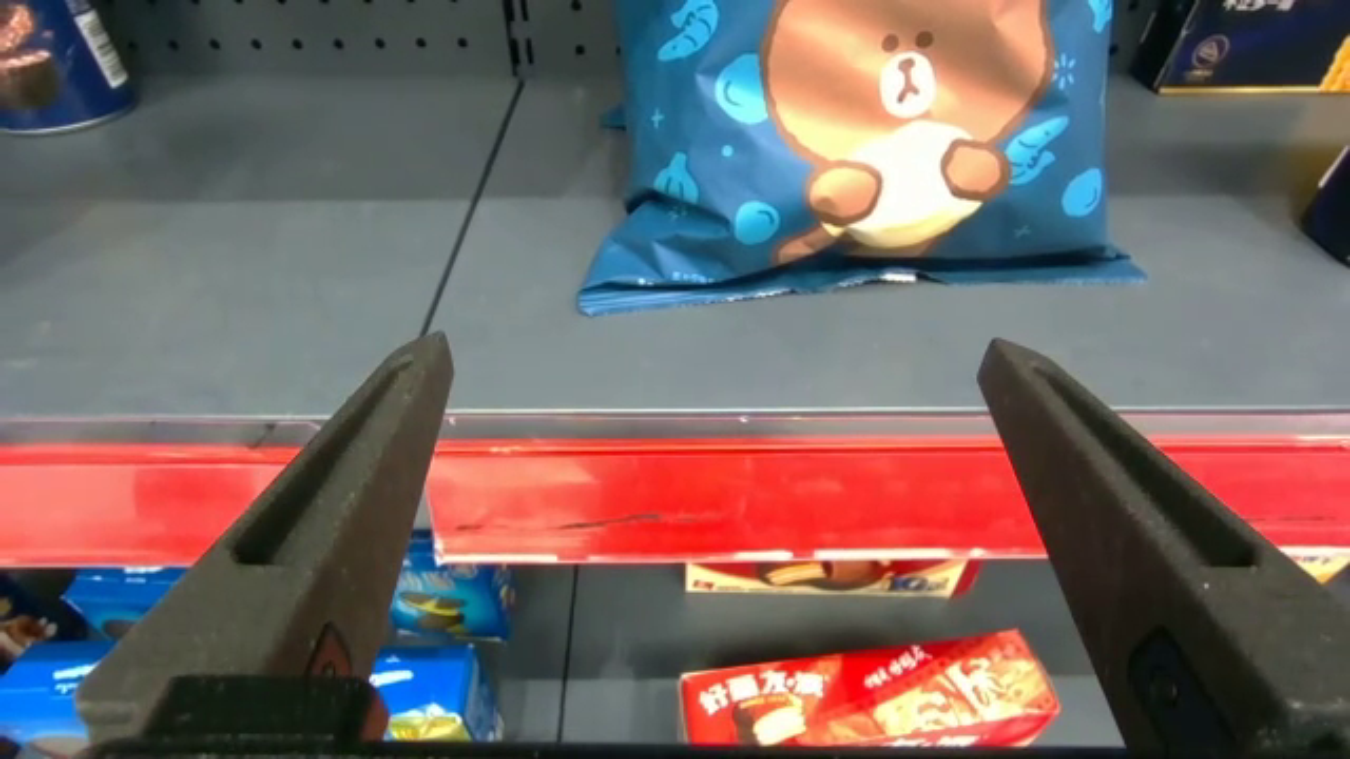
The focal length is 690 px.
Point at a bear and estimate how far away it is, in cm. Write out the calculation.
Position in the image: (908, 81)
Edge pixels: (779, 131), (1011, 131)
Size in pixels = 1011 − 779 = 232 px
Physical size ≈ 7.4 cm
Depth = focal length × physical size ÷ size in pixels = 690 × 7.4 ÷ 232 = 22.0 cm
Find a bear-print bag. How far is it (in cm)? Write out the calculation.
Position in the image: (865, 133)
Edge pixels: (632, 155), (1104, 125)
Size in pixels = √((1104 − 632)² + (155 − 125)²) = 473 px
Physical size ≈ 15.7 cm
Depth = focal length × physical size ÷ size in pixels = 690 × 15.7 ÷ 473 = 22.9 cm
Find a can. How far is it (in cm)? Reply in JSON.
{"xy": [68, 91], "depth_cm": 33.9}
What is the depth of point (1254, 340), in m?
0.237
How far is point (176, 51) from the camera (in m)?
0.401
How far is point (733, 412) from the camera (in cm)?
21.2
